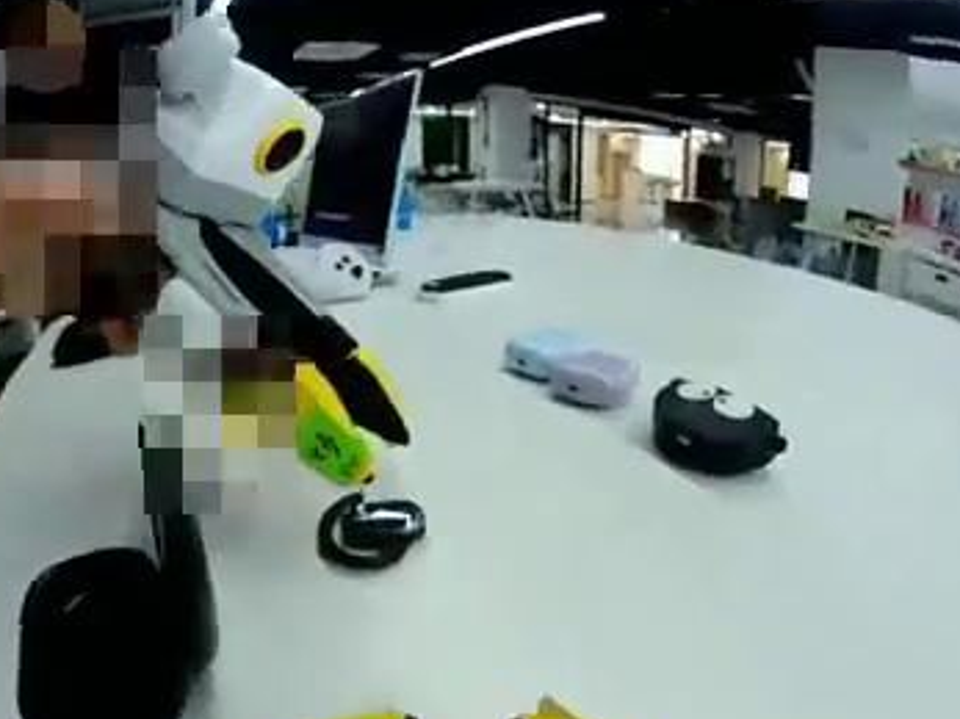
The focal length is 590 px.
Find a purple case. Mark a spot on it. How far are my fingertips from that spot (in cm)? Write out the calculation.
Where the fingertips would meet: at (520, 678), depth: about 12.8 cm
Purple case: at (587, 377), depth: about 34.1 cm
Forward = object depth - fingertip depth = 34.1 - 12.8 = 21.3 cm
Right of the fingertips: about 5.8 cm
Down from the fingertips: about -9.2 cm
Straight-line distance = sqrt(forward^2 + right^2 + down^2) = sqrt(21.3^2 + 5.8^2 + (-9.2)^2) = 23.9 cm
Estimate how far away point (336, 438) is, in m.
0.200
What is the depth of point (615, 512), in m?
0.247
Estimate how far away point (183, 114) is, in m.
0.180
